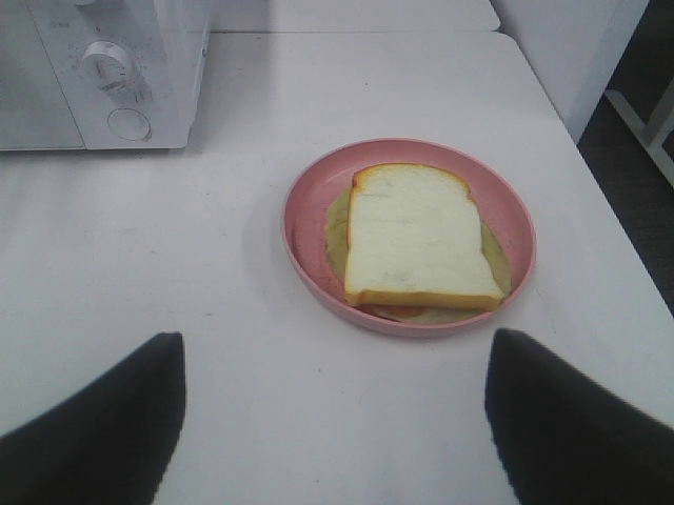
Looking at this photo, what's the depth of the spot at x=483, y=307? 37.5 cm.
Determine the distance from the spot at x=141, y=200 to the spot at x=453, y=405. 32.1 cm.
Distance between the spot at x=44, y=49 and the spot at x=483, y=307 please 39.2 cm.
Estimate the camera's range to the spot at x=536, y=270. 44.8 cm.
